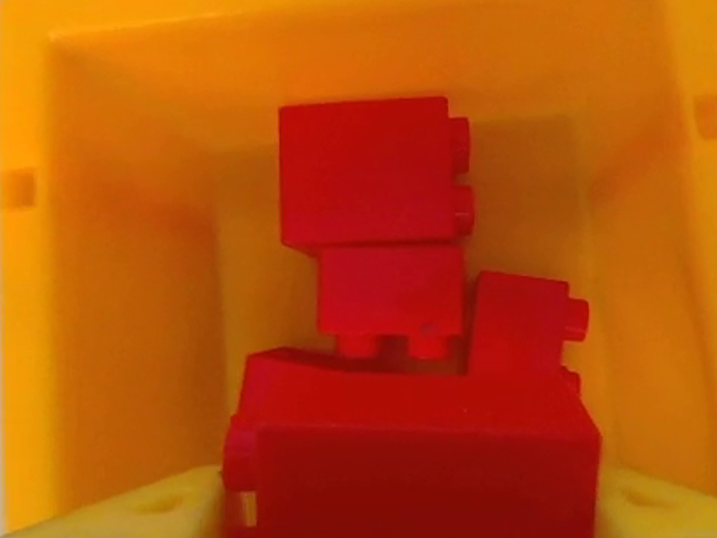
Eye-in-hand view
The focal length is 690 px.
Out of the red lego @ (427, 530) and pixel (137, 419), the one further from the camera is pixel (137, 419).
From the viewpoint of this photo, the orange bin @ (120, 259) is 5.4 inches away.
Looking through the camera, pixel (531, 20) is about 4.7 inches away.
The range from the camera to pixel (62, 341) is 4.5 inches.
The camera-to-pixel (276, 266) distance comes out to 7.3 inches.
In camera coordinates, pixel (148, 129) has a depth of 5.9 inches.
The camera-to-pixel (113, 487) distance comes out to 5.0 inches.
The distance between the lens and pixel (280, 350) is 6.5 inches.
